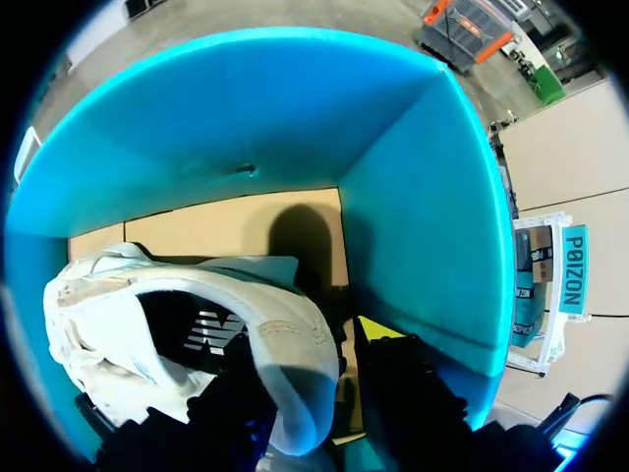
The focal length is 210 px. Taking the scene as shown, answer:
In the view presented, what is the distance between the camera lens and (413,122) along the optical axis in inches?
2.62

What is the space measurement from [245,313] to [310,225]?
0.107 meters

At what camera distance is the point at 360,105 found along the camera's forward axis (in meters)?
0.066

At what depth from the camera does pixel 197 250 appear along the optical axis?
144 millimetres

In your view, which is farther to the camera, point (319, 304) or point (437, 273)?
point (319, 304)

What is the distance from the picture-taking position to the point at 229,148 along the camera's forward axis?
3.22 inches

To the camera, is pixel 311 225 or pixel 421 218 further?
pixel 311 225

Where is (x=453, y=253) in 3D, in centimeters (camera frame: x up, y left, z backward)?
(-0.4, -4.2, -6.0)

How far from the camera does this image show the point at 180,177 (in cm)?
9.3

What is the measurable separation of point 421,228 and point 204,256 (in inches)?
6.06

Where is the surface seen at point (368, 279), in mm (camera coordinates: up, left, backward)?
(-26, -27, -138)

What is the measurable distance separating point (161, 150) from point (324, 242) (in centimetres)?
13.4

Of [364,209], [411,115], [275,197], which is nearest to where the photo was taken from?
[411,115]

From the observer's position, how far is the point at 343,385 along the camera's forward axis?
16.8 centimetres

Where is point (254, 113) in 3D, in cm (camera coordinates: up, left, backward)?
(4.7, 2.7, -6.2)

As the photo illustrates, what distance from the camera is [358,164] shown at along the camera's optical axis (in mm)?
125

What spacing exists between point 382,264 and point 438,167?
66 mm

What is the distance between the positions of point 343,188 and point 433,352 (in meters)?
0.131

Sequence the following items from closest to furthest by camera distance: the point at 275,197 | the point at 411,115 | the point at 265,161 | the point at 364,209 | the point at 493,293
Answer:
the point at 493,293, the point at 411,115, the point at 265,161, the point at 364,209, the point at 275,197

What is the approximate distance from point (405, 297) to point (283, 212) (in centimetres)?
11.2

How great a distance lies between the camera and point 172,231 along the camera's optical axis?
0.139 metres

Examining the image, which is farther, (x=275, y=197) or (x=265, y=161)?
(x=275, y=197)

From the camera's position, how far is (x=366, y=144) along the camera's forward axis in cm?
10.0
